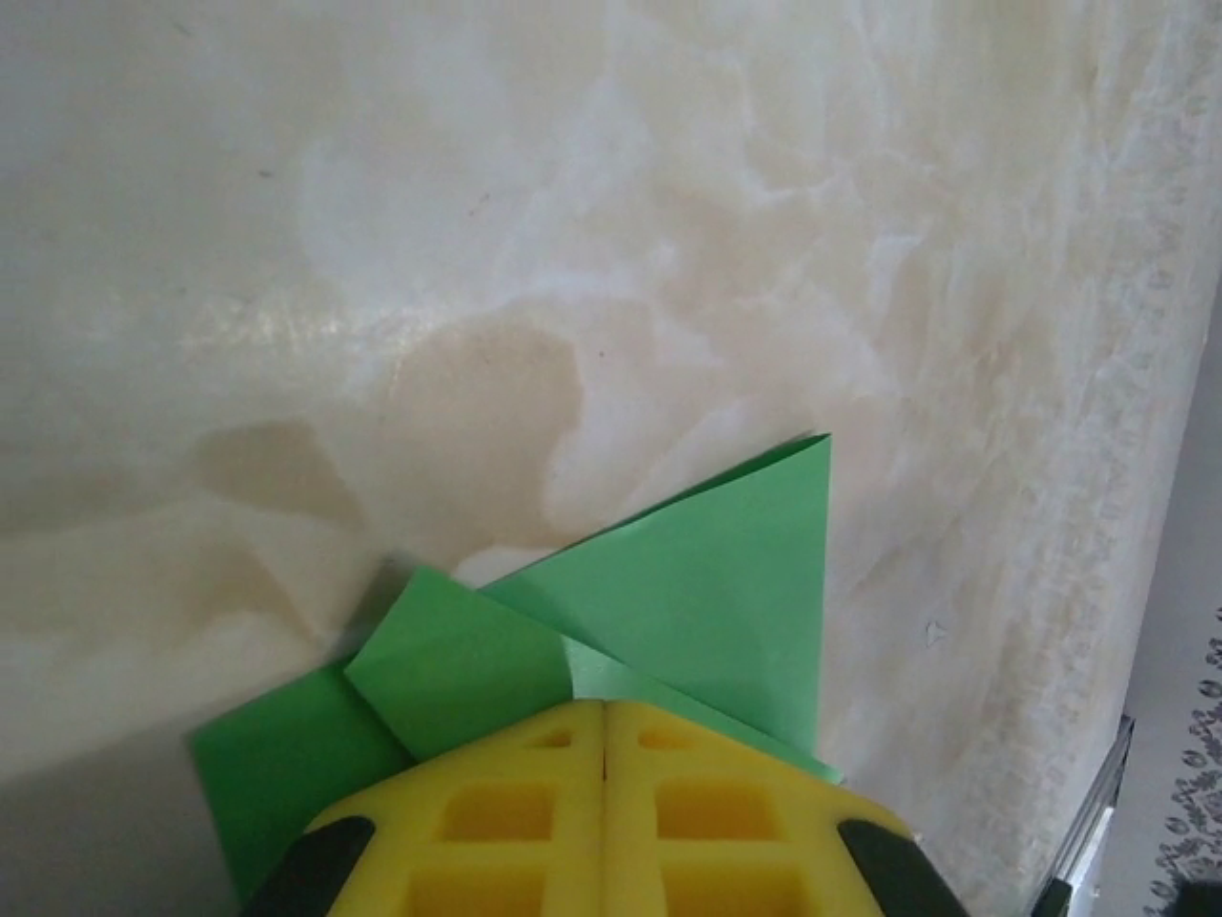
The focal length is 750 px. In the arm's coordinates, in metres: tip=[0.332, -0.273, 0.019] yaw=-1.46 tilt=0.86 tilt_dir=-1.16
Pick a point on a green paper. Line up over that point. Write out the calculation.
Green paper: at (455, 667)
Going straight down, the gripper lands at: (585, 729)
Error right in the picture ≈ -0.020 m
Error up in the picture ≈ 0.017 m
Picture right, in the arm's axes = (cos(yaw), sin(yaw)) = (cos(-1.46), sin(-1.46)) = (0.111, -0.994)
Picture up, in the arm's axes = (-sin(yaw), cos(yaw)) = (0.994, 0.111)
Move = error right · picture right + error up · picture up = -0.020 · (0.111, -0.994) + 0.017 · (0.994, 0.111) = (0.015, 0.022) m
Target = tip + move = (0.332, -0.273) + (0.015, 0.022) = (0.347, -0.251) m
Distance to move = √(0.015² + 0.022²) = 0.027 m
Already lined up (within 0.02 m)? 0.027 ≥ 0.02, so no
